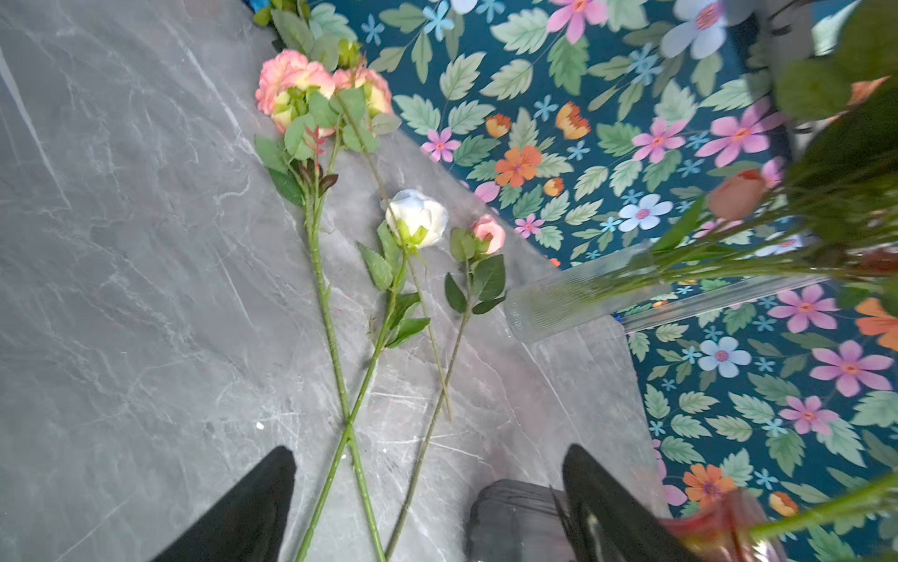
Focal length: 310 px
Question: Assuming the axes x right, y down, z forward, what is the location of the vase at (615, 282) in centimeters relative to the camera?
Answer: 23.0, -0.1, 39.6

Question: Quick one: the peach bloom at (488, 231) relative to the gripper fingertips, in centimeters, axes x right, y down, z forward?
Answer: 7.8, -12.1, 36.0

Question: What translation, in centimeters, carries the fingertip point onto the white rose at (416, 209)? Express it along the camera axes: x right, y down, z forward.
Answer: -2.0, -12.7, 25.3

